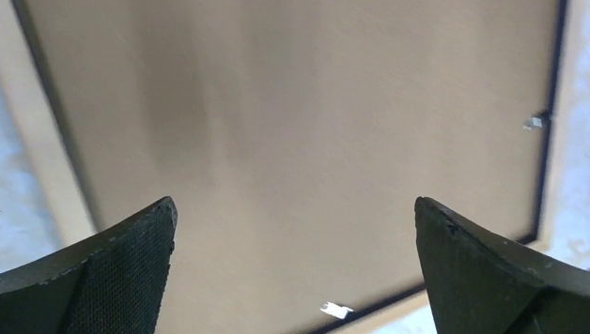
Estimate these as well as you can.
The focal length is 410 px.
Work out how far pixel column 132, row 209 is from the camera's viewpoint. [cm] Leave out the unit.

21.4

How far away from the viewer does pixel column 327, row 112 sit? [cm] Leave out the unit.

23.8

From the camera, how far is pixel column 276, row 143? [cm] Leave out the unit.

23.1

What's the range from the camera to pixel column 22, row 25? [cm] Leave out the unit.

16.9

